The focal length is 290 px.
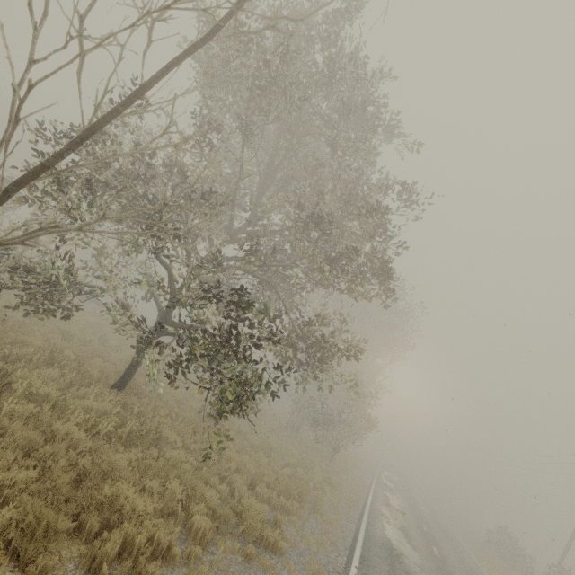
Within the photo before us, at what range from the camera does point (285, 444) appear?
17.8m

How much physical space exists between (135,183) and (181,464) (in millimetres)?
8760

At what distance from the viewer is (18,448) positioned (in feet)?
16.3

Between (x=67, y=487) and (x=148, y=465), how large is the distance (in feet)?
8.88

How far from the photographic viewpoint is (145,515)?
5.07 metres

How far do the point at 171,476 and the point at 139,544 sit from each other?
7.29ft

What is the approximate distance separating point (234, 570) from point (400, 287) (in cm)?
2464

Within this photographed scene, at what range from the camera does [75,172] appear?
21.6 ft

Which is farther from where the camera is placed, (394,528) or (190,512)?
(394,528)

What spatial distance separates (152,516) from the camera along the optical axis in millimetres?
5586

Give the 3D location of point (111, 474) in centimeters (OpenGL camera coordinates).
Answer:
(-364, -388, -595)

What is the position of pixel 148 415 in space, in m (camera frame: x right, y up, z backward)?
(-4.62, -4.26, -9.56)

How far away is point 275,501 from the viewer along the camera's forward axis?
9.34 meters

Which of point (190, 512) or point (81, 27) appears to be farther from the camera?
point (190, 512)

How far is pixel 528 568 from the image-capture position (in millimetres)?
24750

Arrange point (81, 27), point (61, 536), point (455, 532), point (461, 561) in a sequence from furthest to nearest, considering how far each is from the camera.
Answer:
1. point (455, 532)
2. point (461, 561)
3. point (81, 27)
4. point (61, 536)

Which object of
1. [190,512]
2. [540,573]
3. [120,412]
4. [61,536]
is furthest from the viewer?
[540,573]

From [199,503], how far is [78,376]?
213 inches

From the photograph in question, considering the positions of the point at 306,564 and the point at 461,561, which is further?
the point at 461,561

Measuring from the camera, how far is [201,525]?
5891mm

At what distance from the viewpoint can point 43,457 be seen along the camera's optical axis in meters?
5.43
